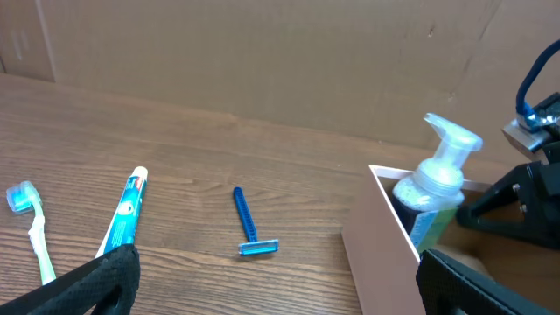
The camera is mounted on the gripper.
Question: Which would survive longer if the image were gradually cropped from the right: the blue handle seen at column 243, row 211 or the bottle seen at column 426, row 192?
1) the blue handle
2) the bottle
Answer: 1)

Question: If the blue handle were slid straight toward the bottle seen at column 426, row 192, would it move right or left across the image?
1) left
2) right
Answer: 2)

